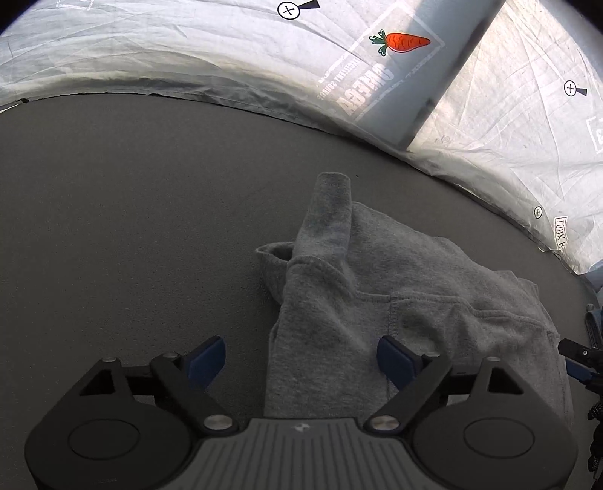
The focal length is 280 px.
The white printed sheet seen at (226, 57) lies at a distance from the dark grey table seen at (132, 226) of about 11.0 inches.
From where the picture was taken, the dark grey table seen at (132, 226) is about 8.0 inches away.
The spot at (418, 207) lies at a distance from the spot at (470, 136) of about 6.2 inches.
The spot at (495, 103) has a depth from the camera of 10.6 inches.
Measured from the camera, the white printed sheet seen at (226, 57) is 11.6 inches away.
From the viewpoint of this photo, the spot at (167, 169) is 9.6 inches away.
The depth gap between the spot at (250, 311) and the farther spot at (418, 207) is 5.2 inches.
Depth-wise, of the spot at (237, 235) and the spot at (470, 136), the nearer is the spot at (237, 235).
